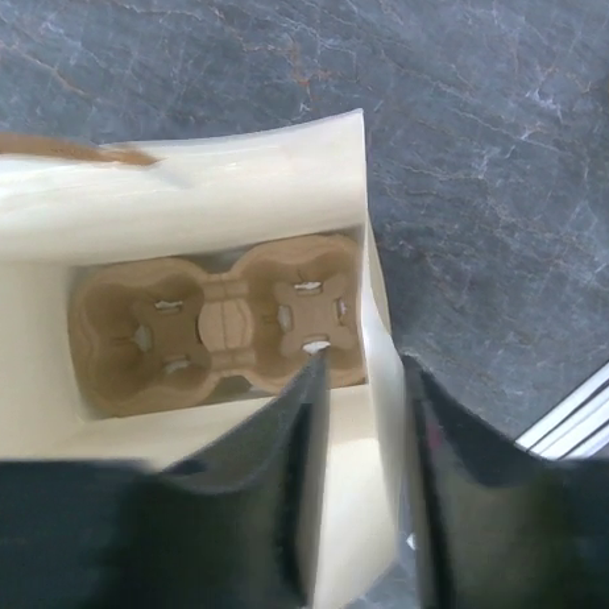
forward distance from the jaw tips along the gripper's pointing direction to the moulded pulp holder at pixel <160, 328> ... 142 mm
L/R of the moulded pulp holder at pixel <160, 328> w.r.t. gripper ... left
